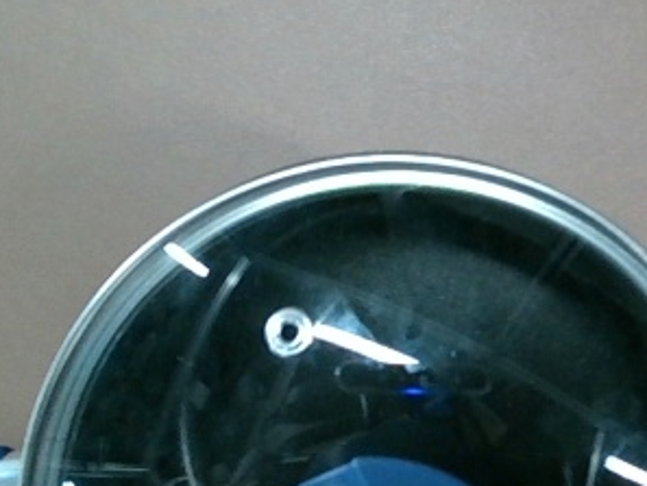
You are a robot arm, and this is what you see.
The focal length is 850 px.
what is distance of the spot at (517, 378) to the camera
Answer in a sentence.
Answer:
The camera sees the spot at (517, 378) at a depth of 19.3 cm.
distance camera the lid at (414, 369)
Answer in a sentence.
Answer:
The lid at (414, 369) appears at a camera distance of 19.3 cm.
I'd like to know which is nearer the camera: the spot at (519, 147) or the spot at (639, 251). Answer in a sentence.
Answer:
From the camera's viewpoint, the closer of the spot at (519, 147) and the spot at (639, 251) is the spot at (639, 251).
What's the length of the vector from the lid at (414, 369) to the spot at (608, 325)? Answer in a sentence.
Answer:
The 3D distance between the lid at (414, 369) and the spot at (608, 325) comes to 4.6 cm.
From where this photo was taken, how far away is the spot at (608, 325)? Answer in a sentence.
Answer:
The camera sees the spot at (608, 325) at a depth of 18.6 cm.
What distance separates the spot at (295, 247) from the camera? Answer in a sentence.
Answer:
The spot at (295, 247) has a depth from the camera of 19.5 cm.
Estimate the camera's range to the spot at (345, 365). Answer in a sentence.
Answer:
From the lens, the spot at (345, 365) is about 19.2 cm away.
